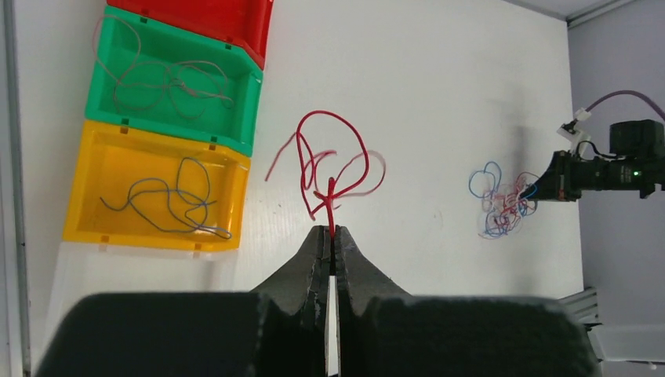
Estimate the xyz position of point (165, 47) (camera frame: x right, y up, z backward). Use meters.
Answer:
(-0.205, 0.173, -0.395)

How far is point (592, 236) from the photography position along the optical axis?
900mm

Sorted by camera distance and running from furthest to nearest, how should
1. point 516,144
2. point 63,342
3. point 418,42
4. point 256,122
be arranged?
1. point 516,144
2. point 418,42
3. point 256,122
4. point 63,342

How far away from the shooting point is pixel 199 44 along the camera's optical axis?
387mm

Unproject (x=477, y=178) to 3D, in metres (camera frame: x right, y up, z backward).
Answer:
(0.290, 0.032, -0.706)

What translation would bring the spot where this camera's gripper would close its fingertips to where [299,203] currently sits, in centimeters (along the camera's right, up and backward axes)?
(-5.9, 0.4, -38.1)

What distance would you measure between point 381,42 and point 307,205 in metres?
0.32

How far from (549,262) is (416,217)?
0.42 metres

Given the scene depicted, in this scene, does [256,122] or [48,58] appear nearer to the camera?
[48,58]

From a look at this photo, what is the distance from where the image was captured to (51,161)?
1.233 feet

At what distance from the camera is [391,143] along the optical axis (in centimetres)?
60.9

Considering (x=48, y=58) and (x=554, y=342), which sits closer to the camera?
(x=554, y=342)

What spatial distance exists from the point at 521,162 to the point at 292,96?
0.56 m

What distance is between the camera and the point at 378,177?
59.6 centimetres

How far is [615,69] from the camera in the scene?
835 mm

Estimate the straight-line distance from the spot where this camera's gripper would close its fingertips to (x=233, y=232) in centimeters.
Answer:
31.6

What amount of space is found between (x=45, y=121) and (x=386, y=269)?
1.698 ft

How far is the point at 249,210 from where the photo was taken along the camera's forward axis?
494mm

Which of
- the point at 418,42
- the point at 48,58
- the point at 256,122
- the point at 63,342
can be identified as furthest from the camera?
the point at 418,42

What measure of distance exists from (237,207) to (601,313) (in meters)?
1.00

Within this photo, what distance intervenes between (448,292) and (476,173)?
0.823ft

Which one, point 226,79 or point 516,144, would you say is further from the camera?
point 516,144

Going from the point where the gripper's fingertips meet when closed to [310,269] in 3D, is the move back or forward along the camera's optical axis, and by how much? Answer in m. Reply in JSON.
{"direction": "back", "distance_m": 0.058}

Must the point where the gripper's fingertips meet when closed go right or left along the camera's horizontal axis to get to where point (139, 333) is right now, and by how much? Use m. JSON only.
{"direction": "left", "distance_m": 0.016}

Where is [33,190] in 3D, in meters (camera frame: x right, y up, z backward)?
(-0.338, 0.005, -0.368)

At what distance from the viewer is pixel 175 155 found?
0.42 metres

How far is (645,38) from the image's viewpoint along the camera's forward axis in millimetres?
782
